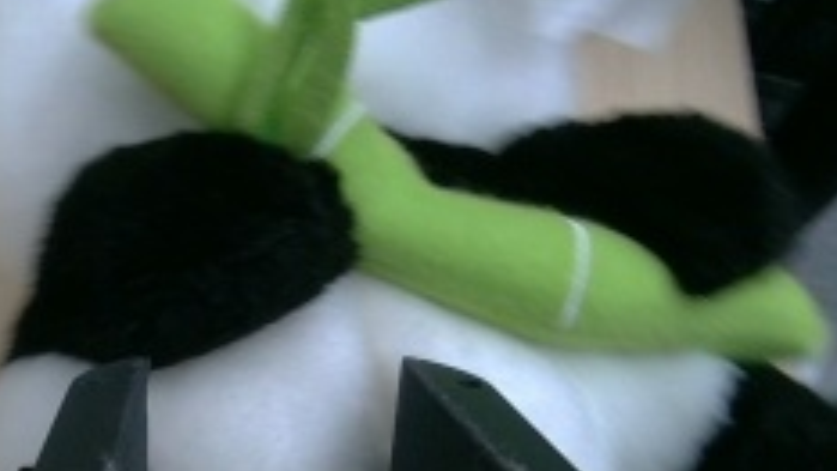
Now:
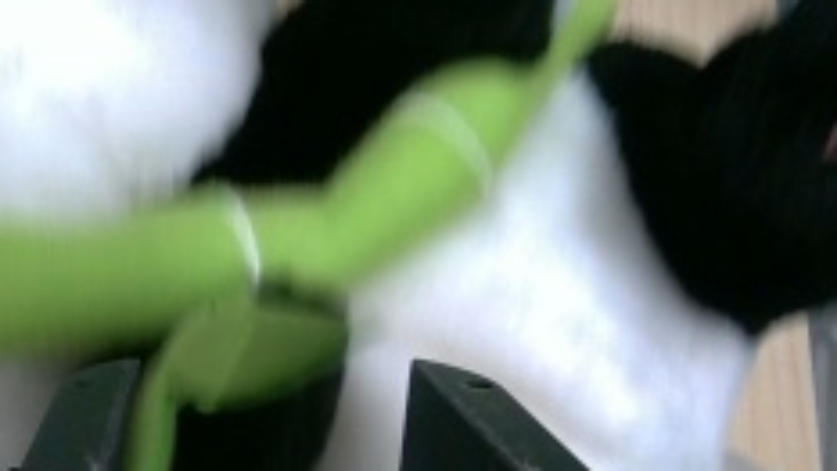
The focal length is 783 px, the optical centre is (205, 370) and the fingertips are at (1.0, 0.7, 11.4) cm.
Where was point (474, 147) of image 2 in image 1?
[578, 286]
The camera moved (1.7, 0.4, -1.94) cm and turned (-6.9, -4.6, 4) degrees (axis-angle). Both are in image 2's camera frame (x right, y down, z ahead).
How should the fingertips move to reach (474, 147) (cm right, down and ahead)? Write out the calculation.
Match in image 1: (578, 286)
Lens distortion: small
Corrected for the turn = (578, 286) rotated by (6.9, 4.6, -4) degrees = (658, 153)
Disparity in x = 658 − 474 = 184 px
Pixels from centre = 658 − 205 = 453 px
Depth = (focal length × move right − pixels from centre × move ahead) ÷ disparity = (783 × 1.7 − 453 × (-1.94)) ÷ 184 = (1331.1 − (-878.82)) ÷ 184 = 2209.92 ÷ 184 = 12.0 cm
Right of the camera = (x − centre x) × depth ÷ focal length = (474 − 205) × 12.0 ÷ 783 = 4.1 cm
Down from the camera = (y − centre y) × depth ÷ focal length = (147 − 370) × 12.0 ÷ 783 = -3.4 cm
From the fingertips = (right, down, depth) − fingertips = (4.1, -3.4, 12.0) − (1.0, 0.7, 11.4) = (3.1, -4.1, 0.6) cm
Between the fingers? no
